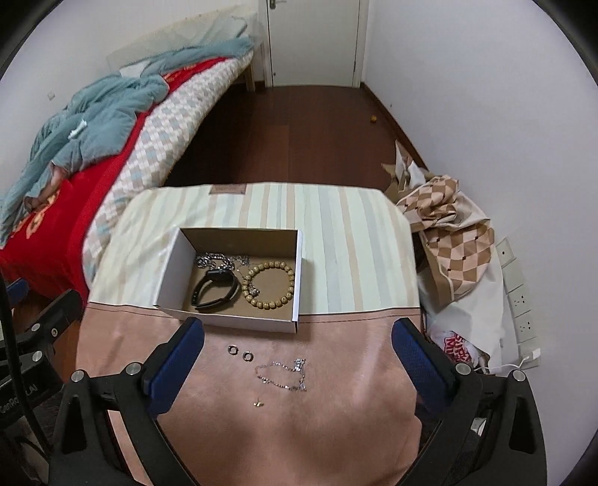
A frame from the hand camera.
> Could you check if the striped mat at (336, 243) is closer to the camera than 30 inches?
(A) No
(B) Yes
(B) Yes
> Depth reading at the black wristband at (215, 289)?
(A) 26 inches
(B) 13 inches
(B) 13 inches
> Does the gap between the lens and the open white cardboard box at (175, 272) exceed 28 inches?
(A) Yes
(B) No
(B) No
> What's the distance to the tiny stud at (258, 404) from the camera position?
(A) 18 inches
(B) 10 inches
(B) 10 inches
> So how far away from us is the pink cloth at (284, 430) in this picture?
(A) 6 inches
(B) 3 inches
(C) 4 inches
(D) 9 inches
(D) 9 inches
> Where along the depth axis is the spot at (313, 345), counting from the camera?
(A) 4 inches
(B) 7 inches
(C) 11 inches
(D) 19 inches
(C) 11 inches
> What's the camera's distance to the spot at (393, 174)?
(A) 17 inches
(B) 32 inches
(B) 32 inches
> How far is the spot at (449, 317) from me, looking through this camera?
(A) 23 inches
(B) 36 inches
(A) 23 inches
